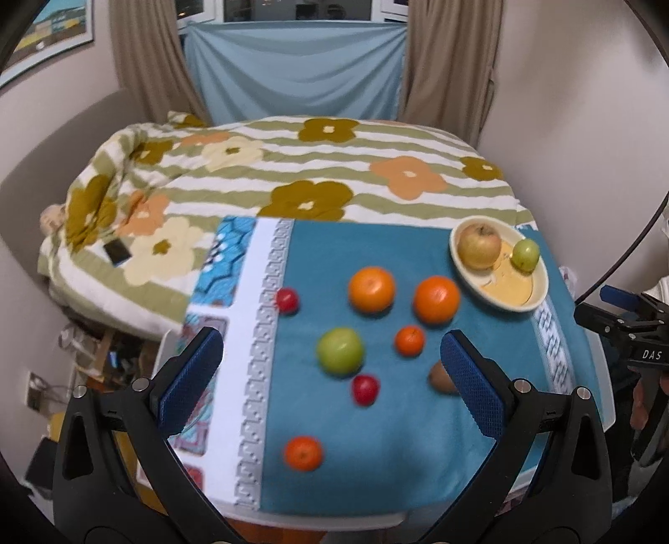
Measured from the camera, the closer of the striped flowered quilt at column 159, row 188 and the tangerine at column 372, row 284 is the tangerine.
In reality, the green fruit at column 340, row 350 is 0.049 m wide.
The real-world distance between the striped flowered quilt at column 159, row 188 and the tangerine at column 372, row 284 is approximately 0.948 m.
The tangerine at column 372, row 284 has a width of 0.058 m.
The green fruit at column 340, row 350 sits 0.251 m from the camera.
